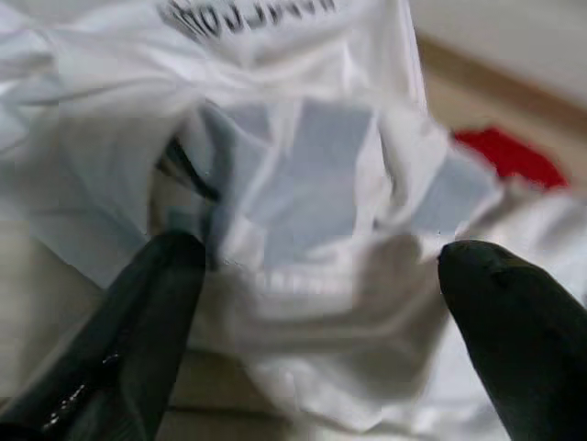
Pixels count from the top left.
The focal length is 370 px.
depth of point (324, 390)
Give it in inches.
4.1 in
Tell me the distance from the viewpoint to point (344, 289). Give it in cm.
10.5 cm
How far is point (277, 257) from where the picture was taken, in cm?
10.9 cm
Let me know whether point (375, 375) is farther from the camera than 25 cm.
no
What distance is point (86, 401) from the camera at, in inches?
2.2 in
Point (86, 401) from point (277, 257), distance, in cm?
6.2 cm
